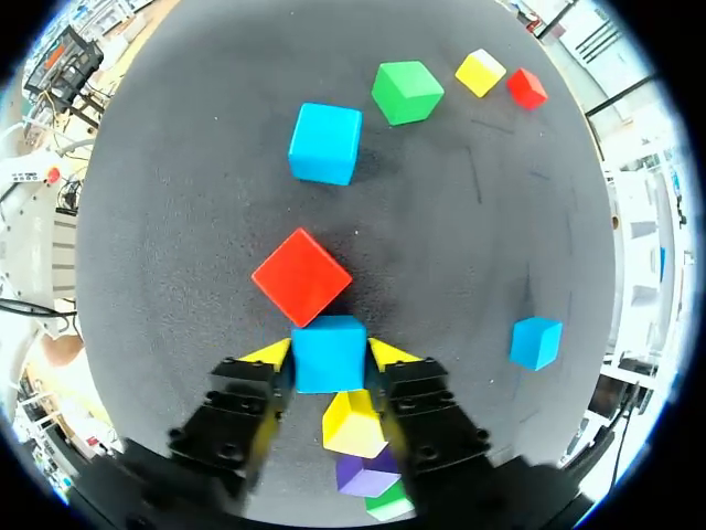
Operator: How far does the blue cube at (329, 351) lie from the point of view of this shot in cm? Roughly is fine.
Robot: 9 cm
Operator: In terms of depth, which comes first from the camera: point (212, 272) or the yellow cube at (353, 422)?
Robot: the yellow cube at (353, 422)
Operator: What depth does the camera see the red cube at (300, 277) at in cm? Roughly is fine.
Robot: 9 cm
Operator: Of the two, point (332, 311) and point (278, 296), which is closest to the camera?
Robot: point (278, 296)
